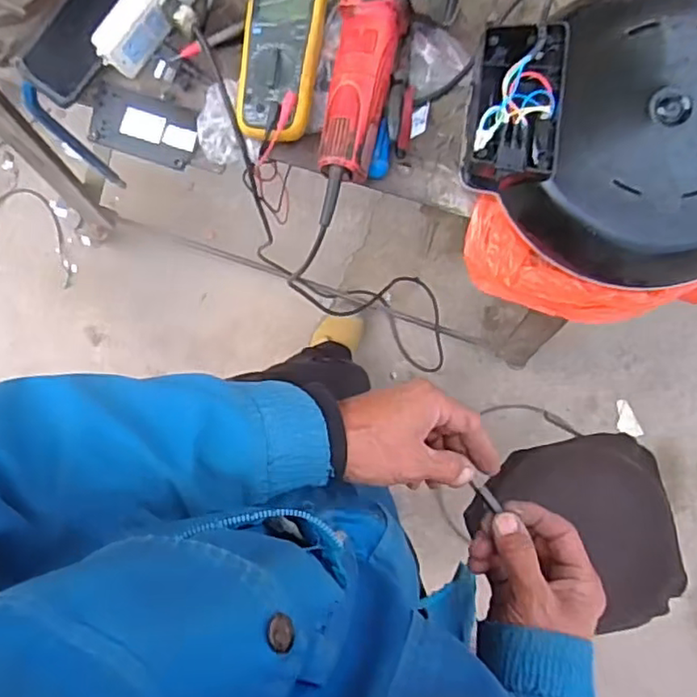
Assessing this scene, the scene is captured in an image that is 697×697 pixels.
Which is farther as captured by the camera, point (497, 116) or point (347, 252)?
point (347, 252)

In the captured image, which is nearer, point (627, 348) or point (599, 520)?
point (599, 520)

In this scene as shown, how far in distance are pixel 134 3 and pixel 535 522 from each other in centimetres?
69.3

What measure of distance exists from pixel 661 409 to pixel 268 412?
1.224 m

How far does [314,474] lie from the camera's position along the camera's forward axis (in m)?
0.417

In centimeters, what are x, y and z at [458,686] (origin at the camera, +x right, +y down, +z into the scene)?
(4.0, 12.6, 23.8)

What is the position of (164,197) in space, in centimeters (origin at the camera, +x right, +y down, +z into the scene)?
(-43.6, -35.5, 148.6)

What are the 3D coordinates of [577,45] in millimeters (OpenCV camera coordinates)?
(220, -293, 635)

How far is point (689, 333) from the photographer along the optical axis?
1406mm

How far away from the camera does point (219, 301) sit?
1434 mm

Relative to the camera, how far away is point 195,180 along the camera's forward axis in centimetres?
145.2

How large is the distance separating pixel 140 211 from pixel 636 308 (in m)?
1.161

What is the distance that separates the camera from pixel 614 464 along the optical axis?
1043mm

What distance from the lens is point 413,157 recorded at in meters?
0.741

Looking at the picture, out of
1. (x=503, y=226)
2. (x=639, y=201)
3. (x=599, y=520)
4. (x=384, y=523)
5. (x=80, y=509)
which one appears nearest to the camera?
(x=80, y=509)

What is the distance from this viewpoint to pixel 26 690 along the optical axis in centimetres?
16.9

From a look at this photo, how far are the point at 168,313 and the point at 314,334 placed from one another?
343 millimetres

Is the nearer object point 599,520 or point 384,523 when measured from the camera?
point 384,523

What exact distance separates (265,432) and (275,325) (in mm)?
1053

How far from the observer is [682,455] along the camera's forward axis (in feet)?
4.639

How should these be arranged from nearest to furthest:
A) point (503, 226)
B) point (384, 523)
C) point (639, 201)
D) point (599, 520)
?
point (384, 523), point (639, 201), point (503, 226), point (599, 520)

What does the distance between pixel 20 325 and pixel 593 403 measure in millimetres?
1328

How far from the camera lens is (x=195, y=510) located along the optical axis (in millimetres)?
389
